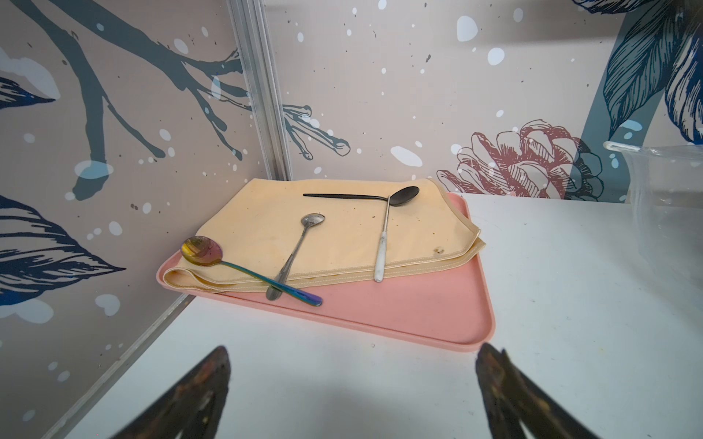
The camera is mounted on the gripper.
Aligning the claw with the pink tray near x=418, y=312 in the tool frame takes 0.07 meters to the right and 0.10 meters down.
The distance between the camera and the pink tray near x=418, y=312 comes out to 0.24 meters.
